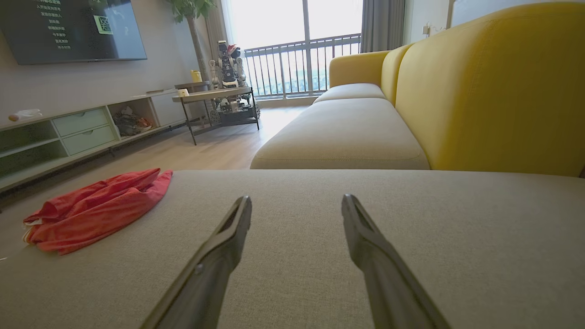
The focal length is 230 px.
<question>Camera distance of the spot at pixel (409,72) (inches)? Answer in a sentence.</question>
<answer>It's 43.5 inches away.</answer>
<question>So which is further, the spot at pixel (178,164) or the spot at pixel (457,203)? Answer in a sentence.</question>
<answer>The spot at pixel (178,164) is the farther one.</answer>
<question>For this image, determine the depth of the spot at pixel (431,159). Give it in inches. Tell me briefly.</question>
<answer>Around 26.1 inches.</answer>
<question>The spot at pixel (75,274) is less than 30 inches from camera, true? Return a boolean.</question>
<answer>true</answer>
